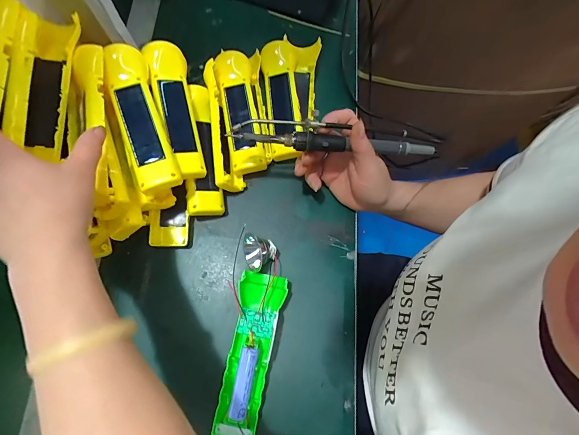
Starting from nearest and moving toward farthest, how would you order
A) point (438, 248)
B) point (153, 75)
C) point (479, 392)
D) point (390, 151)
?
point (479, 392), point (438, 248), point (390, 151), point (153, 75)

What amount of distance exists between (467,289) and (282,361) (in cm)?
20.7

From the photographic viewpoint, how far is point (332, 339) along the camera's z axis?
34.9 cm

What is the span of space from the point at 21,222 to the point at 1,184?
0.104 feet

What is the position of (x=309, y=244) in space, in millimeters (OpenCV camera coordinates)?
(24, 33, 377)

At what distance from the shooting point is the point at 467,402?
0.193 metres

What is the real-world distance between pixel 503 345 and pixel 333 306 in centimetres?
18.2

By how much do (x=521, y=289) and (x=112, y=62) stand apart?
0.431 meters

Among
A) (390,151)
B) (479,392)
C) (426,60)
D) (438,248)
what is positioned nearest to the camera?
(479,392)

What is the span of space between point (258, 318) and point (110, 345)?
157mm

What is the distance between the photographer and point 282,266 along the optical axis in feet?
1.212

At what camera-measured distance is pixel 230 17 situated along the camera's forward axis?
1.738 feet

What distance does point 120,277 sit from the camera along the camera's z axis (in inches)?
14.31

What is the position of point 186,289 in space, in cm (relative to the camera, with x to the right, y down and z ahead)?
(-11.9, 8.3, 36.0)

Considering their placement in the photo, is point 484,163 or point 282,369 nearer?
point 282,369

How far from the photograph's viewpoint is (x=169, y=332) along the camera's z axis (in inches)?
13.58

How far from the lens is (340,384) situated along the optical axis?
0.339 m

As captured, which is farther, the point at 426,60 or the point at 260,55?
the point at 426,60

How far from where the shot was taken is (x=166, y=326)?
13.61 inches

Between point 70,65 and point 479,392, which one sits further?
point 70,65

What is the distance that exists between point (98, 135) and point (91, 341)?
0.179 m

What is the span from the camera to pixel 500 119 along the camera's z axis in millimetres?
851

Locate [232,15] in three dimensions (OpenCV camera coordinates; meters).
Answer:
(-0.096, -0.341, 0.525)
